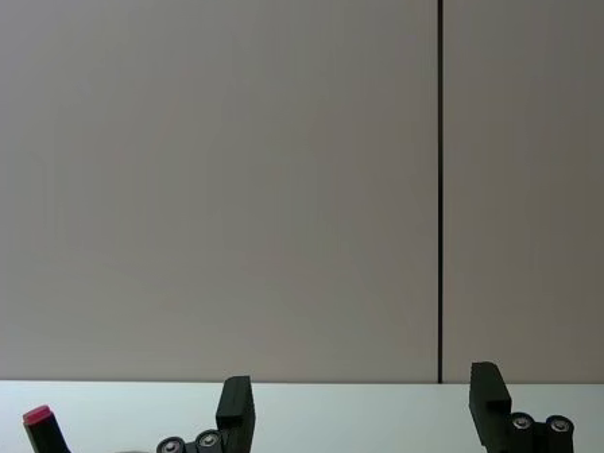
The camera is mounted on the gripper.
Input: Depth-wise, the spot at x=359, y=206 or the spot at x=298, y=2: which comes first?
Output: spot at x=298, y=2
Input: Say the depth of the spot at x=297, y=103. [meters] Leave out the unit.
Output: 0.429
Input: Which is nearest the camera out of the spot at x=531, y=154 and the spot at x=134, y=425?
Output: spot at x=531, y=154
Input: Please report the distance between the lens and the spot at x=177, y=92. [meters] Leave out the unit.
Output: 0.444
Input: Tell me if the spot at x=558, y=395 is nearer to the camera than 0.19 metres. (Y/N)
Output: N.
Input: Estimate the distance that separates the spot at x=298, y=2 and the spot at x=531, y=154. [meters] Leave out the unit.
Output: 0.216
